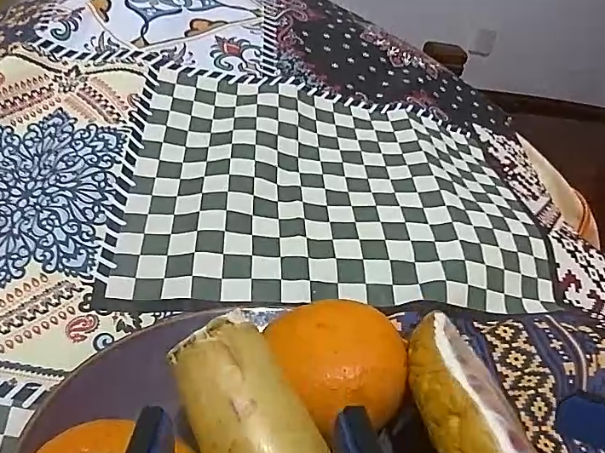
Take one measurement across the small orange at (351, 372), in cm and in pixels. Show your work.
Physical span ~ 5.4 cm
Edges: (313, 303), (382, 426)
Span in the image = sqrt((382 - 313)**2 + (426 - 303)**2) = 141 px
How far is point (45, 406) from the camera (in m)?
0.198
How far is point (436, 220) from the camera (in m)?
0.298
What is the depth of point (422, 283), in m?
0.268
